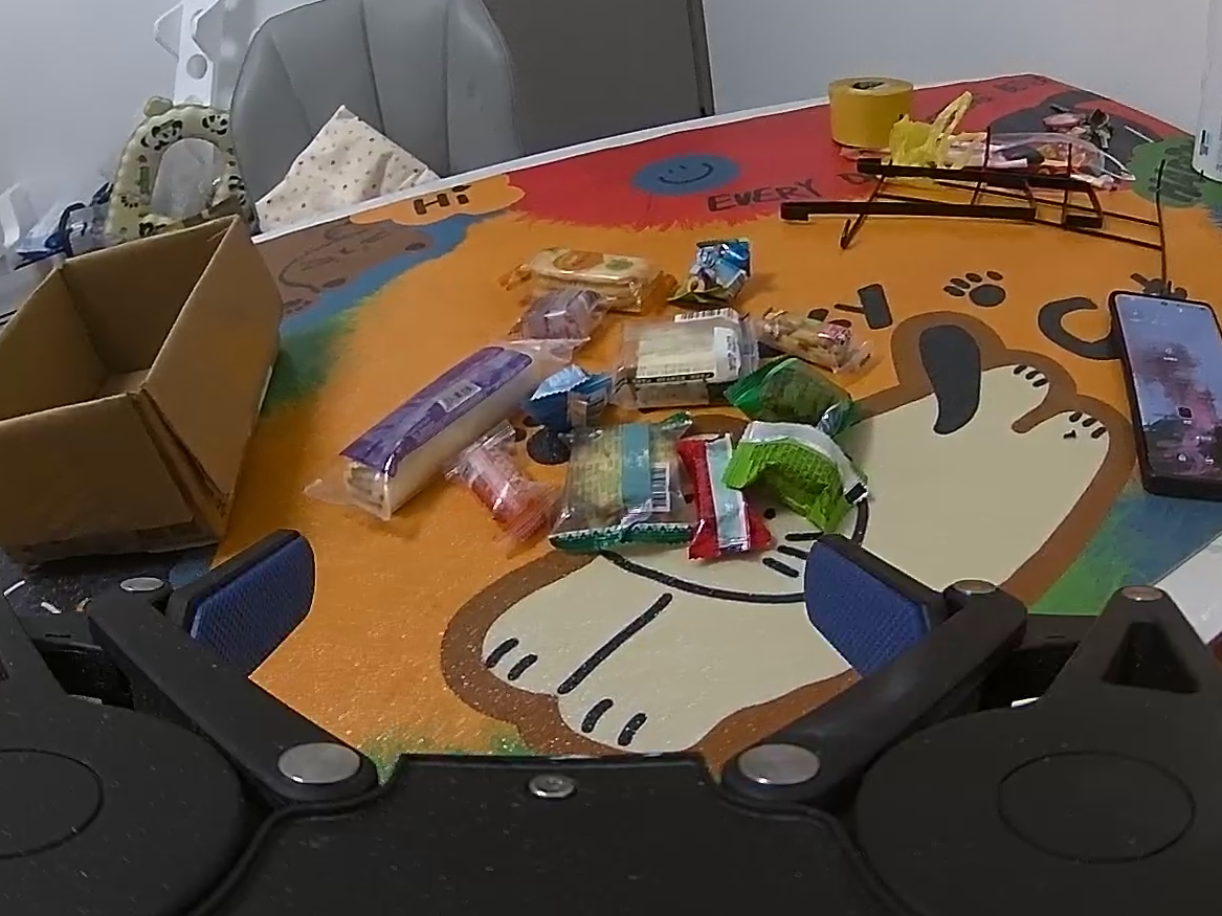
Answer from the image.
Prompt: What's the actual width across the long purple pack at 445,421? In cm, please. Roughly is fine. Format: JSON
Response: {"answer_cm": 4}

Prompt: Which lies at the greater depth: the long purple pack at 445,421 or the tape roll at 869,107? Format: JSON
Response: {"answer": "tape roll"}

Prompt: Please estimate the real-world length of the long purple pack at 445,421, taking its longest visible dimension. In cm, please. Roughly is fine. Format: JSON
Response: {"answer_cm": 13}

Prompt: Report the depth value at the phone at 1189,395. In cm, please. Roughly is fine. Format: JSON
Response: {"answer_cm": 30}

